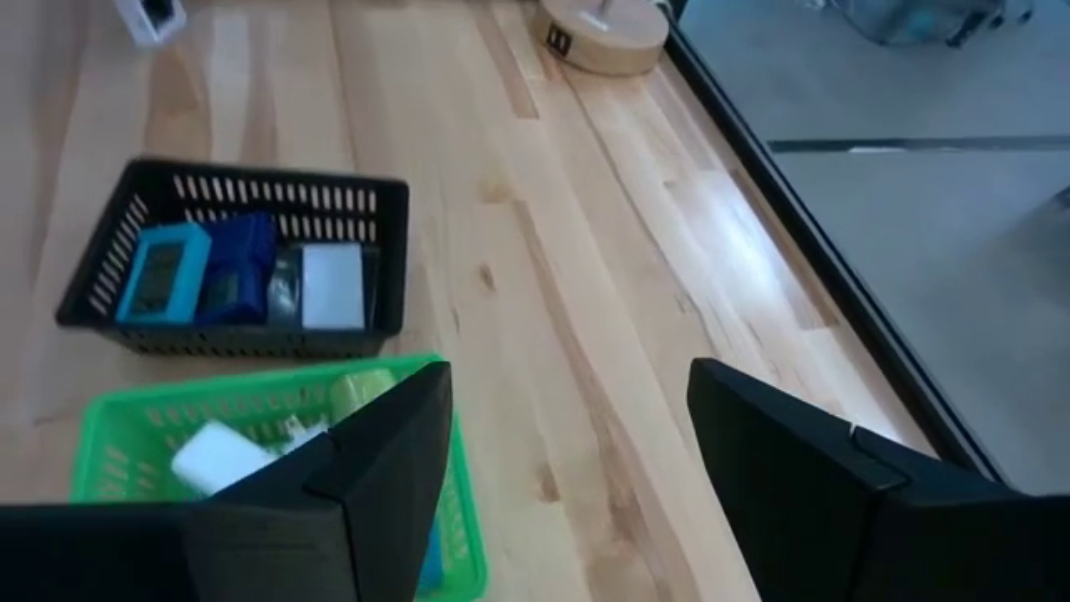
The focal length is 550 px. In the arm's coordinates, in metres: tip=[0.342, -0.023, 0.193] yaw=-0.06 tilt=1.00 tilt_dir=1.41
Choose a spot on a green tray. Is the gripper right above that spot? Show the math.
Green tray: pixel (139, 423)
Going straight down, the gripper lands at: (487, 575)
Error right in the image: about -0.164 m
Error up in the image: about 0.047 m
Image right, in the arm's axes = (cos(yaw), sin(yaw)) = (cos(-0.06), sin(-0.06)) = (0.998, -0.060)
Image up, in the arm's axes = (-sin(yaw), cos(yaw)) = (0.060, 0.998)
Move = error right * image right + error up * image up = -0.164 * (0.998, -0.060) + 0.047 * (0.060, 0.998) = (-0.161, 0.057) m
New position = tip + move = (0.342, -0.023) + (-0.161, 0.057) = (0.181, 0.034) m
Distance to move = sqrt((-0.161)^2 + 0.057^2) = 0.171 m
Lined up (within 0.02 m)? 0.171 >= 0.02, so no
